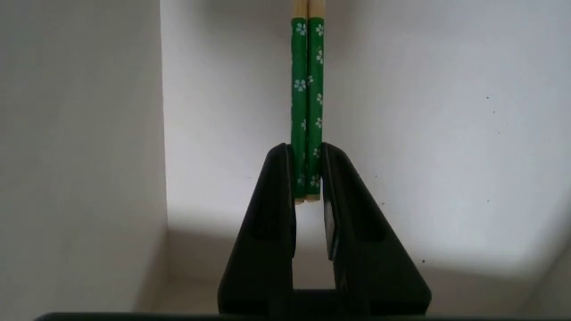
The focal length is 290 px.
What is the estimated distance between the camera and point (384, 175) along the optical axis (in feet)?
0.746

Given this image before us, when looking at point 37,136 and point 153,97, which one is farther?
point 153,97

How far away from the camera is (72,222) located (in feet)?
0.449

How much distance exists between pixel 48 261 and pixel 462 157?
262 millimetres

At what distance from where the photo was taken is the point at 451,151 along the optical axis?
222mm

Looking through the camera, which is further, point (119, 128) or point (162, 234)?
point (162, 234)

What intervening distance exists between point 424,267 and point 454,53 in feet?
0.597

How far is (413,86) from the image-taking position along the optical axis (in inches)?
7.99

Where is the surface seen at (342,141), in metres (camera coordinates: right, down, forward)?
(0.042, -0.014, 0.215)

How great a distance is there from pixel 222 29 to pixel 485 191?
0.232m

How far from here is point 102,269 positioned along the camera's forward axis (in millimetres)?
167

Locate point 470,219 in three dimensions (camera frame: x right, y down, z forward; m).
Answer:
(0.155, 0.049, 0.242)

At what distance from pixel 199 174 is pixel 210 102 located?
0.059 metres

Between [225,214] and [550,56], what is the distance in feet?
0.846

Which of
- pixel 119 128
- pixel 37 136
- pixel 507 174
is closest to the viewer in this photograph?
pixel 37 136

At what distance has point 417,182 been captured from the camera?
0.231 metres

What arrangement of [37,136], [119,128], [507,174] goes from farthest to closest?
[507,174]
[119,128]
[37,136]

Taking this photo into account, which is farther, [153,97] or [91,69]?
[153,97]

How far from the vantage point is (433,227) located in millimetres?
246

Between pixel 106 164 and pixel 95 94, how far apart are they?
0.123 feet

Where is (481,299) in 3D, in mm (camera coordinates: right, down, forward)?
(189, 133, 278)

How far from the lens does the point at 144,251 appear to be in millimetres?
213

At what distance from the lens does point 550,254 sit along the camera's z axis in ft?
0.794
